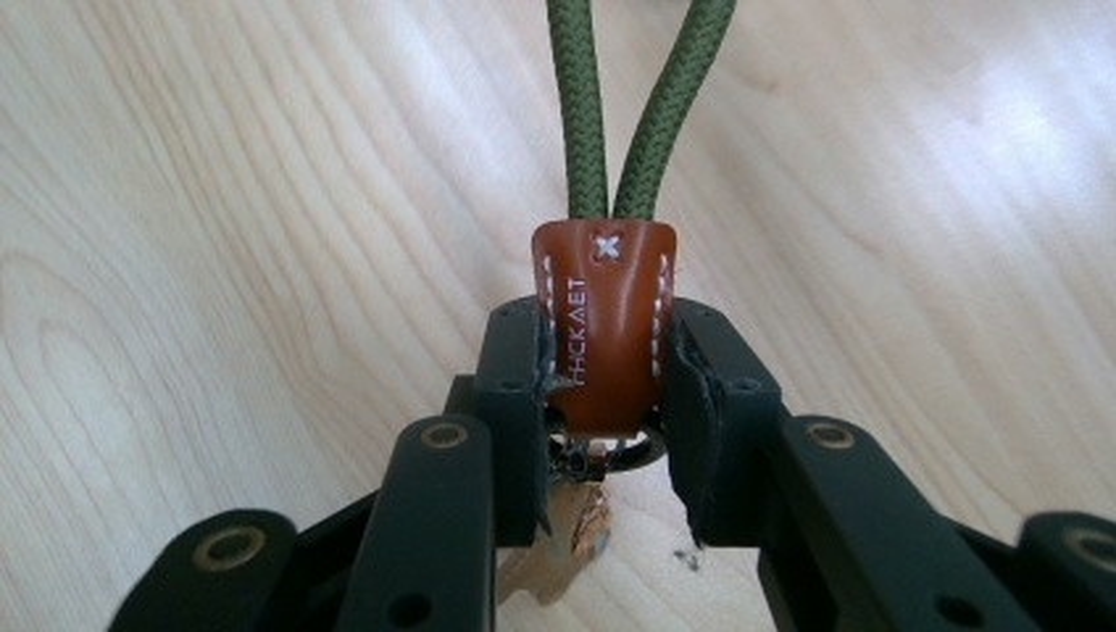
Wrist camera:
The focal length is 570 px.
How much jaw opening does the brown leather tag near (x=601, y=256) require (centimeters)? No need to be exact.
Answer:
2 cm
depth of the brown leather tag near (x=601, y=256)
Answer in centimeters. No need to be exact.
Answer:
9 cm
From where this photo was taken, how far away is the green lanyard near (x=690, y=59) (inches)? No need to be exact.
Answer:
3 in
